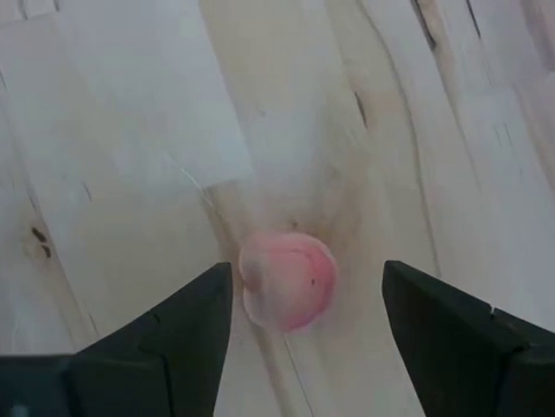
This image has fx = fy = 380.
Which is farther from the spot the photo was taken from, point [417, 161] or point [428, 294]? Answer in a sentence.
Between point [417, 161] and point [428, 294], the greater distance from the camera belongs to point [417, 161].

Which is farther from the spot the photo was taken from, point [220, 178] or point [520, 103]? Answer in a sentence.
Between point [220, 178] and point [520, 103], the greater distance from the camera belongs to point [520, 103].

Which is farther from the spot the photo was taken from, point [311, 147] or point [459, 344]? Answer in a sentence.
Between point [311, 147] and point [459, 344], the greater distance from the camera belongs to point [311, 147].

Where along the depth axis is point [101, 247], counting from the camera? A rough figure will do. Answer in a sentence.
The camera sees point [101, 247] at a depth of 122 millimetres.

